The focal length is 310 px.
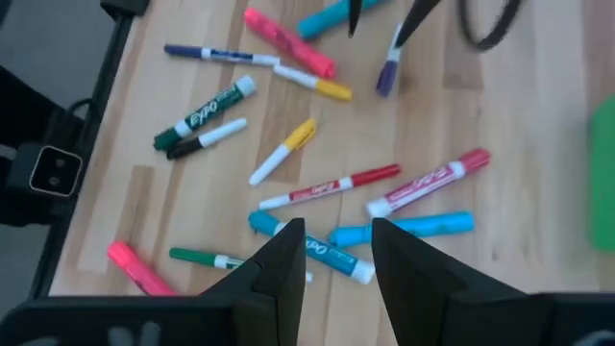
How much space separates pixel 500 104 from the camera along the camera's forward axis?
0.303 meters

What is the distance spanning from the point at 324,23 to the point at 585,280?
33.8 centimetres

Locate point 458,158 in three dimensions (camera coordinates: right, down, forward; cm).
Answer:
(14.2, -1.6, 29.4)

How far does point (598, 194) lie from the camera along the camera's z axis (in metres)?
0.260

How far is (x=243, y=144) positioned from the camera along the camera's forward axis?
0.322 m

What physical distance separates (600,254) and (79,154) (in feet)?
1.650

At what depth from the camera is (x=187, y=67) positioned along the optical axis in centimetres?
35.2

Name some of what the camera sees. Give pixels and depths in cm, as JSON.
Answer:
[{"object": "blue marker", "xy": [322, 252], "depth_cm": 27.2}]

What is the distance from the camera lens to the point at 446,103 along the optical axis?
0.309 m

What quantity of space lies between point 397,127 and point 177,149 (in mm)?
222

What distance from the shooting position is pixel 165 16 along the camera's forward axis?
374 mm

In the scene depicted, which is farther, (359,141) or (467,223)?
(359,141)

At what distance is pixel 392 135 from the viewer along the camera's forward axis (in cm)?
30.7

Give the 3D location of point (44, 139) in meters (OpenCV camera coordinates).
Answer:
(-0.255, -0.034, 0.299)

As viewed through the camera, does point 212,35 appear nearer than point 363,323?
No

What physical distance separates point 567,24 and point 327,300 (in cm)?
36.4

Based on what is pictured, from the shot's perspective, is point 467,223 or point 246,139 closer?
point 467,223

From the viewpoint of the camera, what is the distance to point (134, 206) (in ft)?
1.043
